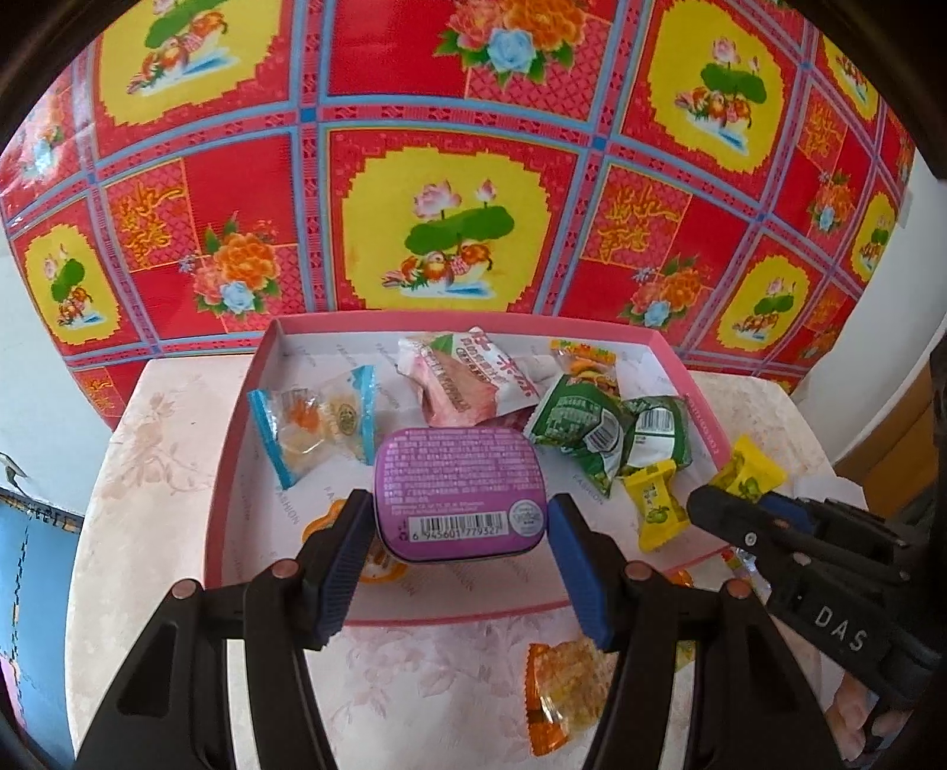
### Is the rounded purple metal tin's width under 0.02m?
no

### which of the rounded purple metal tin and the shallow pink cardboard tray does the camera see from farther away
shallow pink cardboard tray

